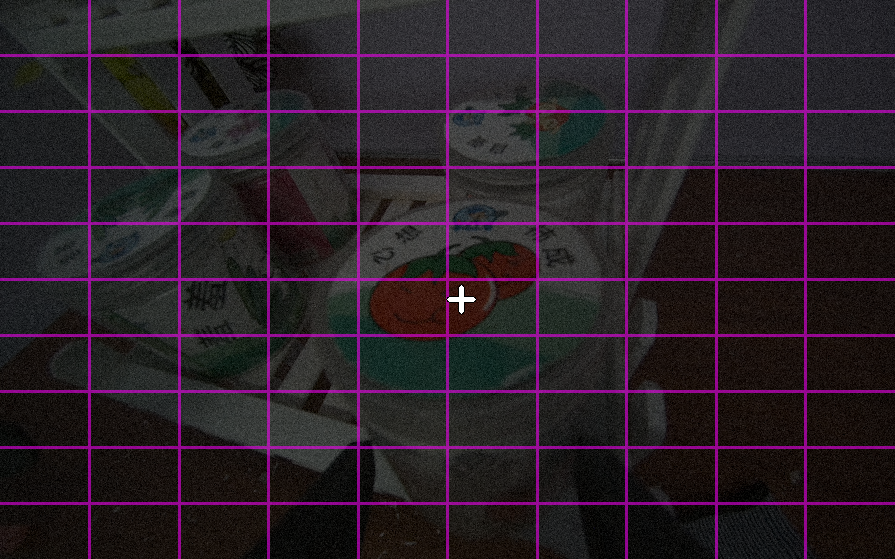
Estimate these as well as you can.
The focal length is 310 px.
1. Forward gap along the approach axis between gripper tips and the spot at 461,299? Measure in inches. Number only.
0.3
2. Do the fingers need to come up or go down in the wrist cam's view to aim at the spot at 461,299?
up
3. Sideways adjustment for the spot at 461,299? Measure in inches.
0.2 left
